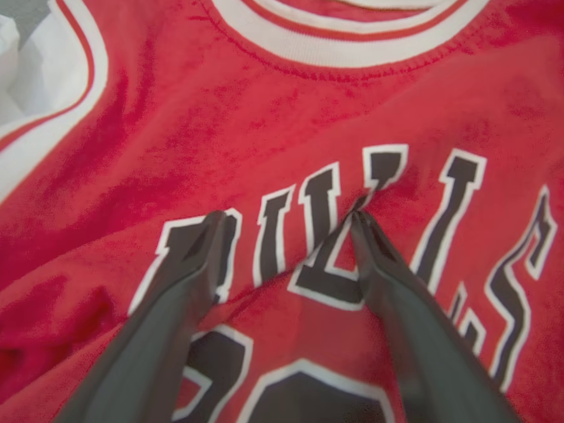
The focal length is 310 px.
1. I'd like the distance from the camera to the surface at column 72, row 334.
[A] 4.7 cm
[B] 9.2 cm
[B] 9.2 cm
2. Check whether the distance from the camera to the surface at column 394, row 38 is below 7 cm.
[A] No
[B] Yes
[A] No
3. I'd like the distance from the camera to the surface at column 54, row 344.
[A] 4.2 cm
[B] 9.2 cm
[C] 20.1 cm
[B] 9.2 cm
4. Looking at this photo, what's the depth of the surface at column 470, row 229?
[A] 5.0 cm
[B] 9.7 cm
[B] 9.7 cm
